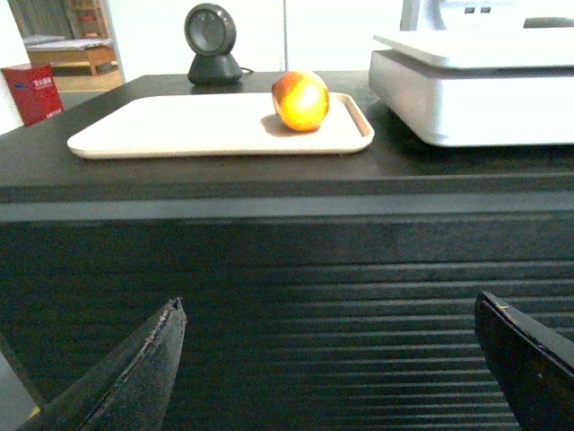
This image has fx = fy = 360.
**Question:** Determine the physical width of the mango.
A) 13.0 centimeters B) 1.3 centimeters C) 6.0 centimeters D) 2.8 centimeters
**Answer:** C)

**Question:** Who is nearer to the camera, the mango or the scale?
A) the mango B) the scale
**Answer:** B)

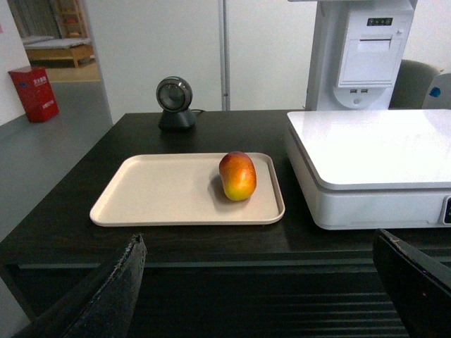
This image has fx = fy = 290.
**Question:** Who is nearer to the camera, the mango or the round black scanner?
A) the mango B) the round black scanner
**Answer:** A)

